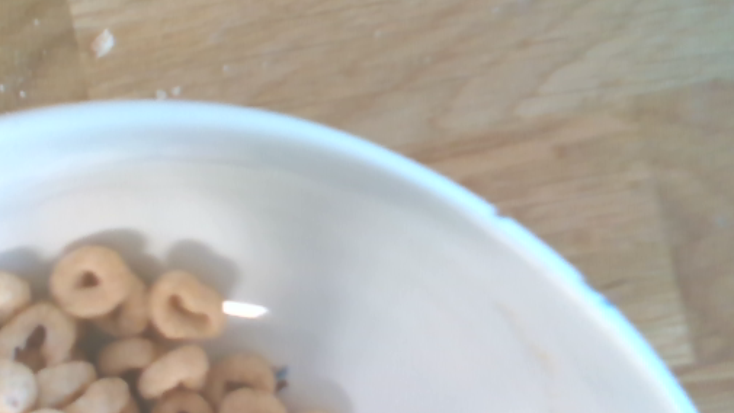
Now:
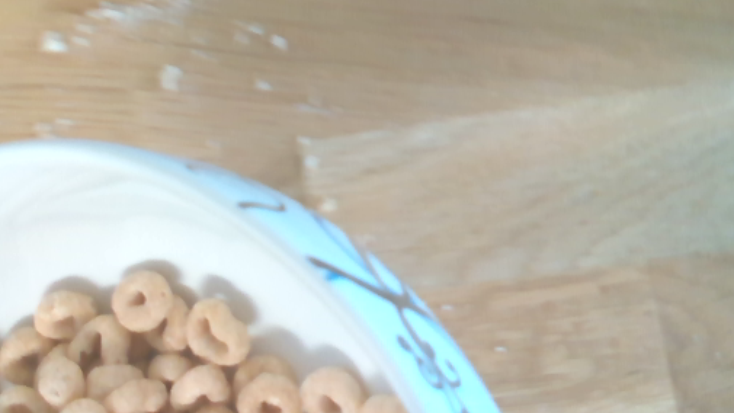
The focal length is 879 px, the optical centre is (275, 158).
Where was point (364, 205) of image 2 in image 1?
[167, 40]
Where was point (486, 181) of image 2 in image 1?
out of view
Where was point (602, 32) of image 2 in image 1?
out of view
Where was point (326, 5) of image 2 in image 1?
out of view
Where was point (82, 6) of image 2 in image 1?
out of view
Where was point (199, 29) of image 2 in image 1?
out of view
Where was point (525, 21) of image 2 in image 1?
out of view
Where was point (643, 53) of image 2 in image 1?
out of view
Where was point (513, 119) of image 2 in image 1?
out of view
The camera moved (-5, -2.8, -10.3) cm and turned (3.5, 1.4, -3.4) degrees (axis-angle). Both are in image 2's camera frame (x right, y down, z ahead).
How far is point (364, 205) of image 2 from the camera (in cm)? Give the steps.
In image 1: (167, 40)
Lens distortion: small
With the camera's turn undone = (167, 40) rotated by (-3.5, -1.4, 3.4) degrees = (151, 87)
Shift in x = 151 − 364 = -213 px
Pixels from centre = 151 − 275 = -124 px
Depth = (focal length × move right − pixels from centre × move ahead) / shift = (879 × (-5) − (-124) × (-10.3)) / (-213) = (-4395 − 1277.2) / (-213) = -5672.2 / (-213) = 26.6 cm
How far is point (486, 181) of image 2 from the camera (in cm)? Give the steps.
In image 1: out of view, so can't triangulate
Estimated depth ≈ 26.8 cm
